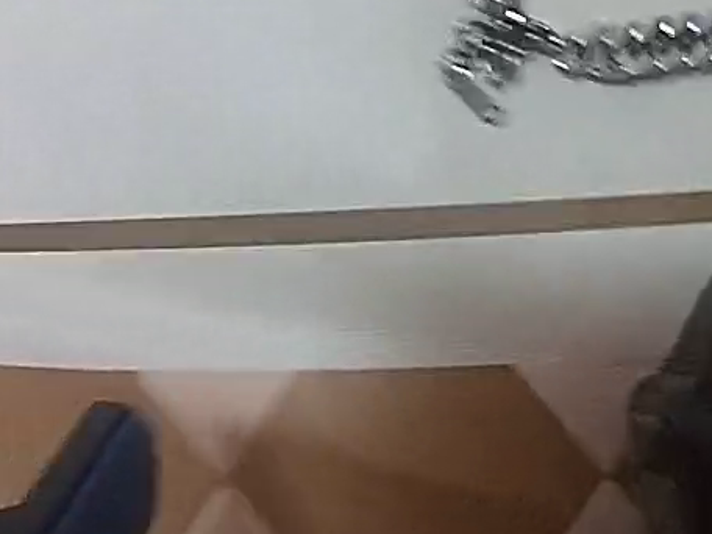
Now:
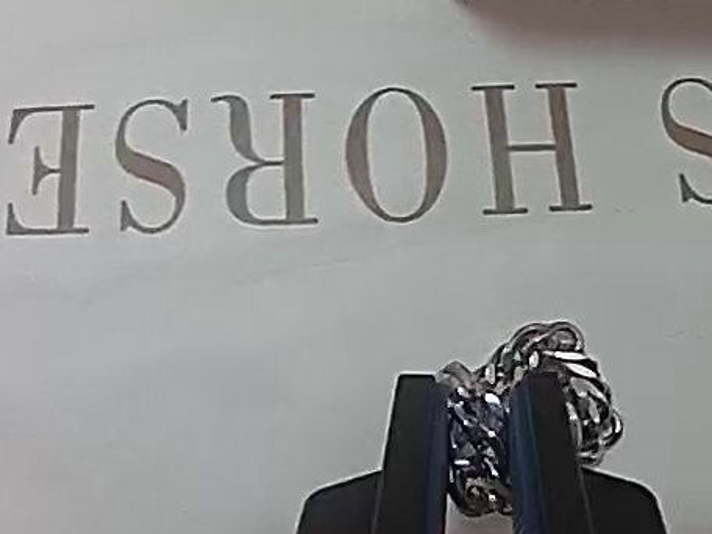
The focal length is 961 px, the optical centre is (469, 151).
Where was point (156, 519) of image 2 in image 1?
[137, 127]
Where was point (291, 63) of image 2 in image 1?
out of view
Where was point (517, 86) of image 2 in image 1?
out of view
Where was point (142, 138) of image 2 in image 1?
out of view
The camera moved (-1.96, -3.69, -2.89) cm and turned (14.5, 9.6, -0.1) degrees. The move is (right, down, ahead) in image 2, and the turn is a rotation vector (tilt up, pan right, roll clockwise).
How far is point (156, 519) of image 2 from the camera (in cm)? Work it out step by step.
Match in image 1: (137, 127)
Lens distortion: too large to triangulate
Estimated depth: about 16.5 cm
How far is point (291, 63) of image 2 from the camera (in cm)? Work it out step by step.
Match in image 1: out of view, so can't triangulate
Estimated depth: about 19.9 cm
